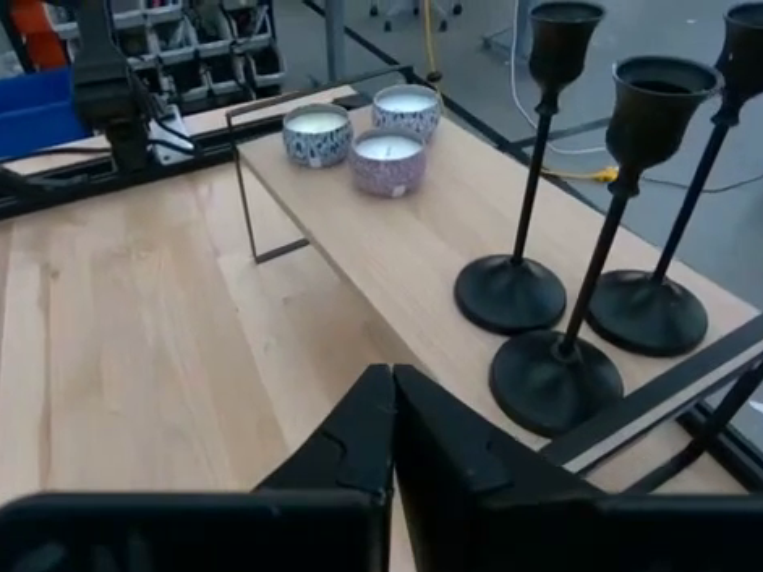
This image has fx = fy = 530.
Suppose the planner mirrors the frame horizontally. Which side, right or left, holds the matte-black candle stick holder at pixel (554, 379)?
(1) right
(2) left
2
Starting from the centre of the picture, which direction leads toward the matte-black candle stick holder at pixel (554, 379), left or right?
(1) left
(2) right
2
